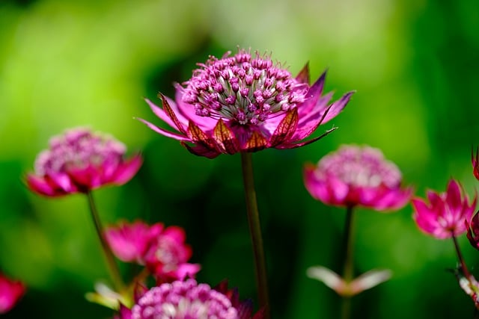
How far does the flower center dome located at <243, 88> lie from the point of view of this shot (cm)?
14.6 cm
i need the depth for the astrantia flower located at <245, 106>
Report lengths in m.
0.146 m
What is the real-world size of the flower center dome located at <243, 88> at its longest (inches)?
0.7 in
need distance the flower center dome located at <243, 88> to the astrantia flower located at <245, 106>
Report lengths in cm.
0.3 cm
